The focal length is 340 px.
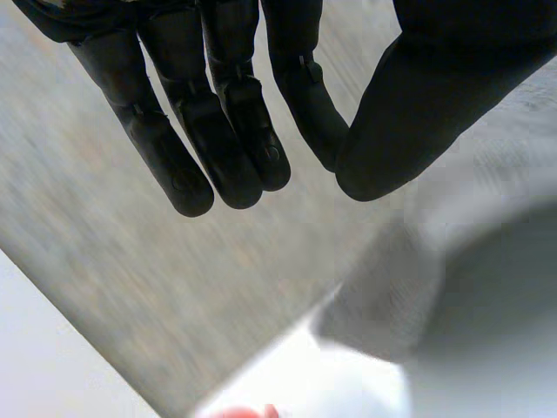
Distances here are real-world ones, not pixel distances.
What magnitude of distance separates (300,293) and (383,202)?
20.4cm

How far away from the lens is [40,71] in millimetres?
472

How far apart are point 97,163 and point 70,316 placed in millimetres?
228

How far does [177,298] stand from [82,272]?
5.64 inches

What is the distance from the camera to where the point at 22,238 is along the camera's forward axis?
0.483 metres

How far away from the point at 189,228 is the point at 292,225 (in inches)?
6.34

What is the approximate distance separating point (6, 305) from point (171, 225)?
0.229m

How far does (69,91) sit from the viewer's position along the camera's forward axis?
48.0cm

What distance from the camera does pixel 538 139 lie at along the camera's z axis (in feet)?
2.042

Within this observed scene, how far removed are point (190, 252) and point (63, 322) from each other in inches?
7.94

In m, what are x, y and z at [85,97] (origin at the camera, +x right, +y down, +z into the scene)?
(-0.276, -0.164, 0.484)

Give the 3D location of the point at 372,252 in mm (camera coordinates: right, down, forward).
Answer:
(157, 69, 575)

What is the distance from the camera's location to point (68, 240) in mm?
494

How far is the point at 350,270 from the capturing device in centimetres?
56.9

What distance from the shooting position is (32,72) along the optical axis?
470 mm

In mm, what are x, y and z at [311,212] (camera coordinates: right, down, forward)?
(51, 2, 552)

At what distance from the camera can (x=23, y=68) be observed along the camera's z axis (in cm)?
46.7

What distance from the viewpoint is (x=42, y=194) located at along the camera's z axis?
484mm
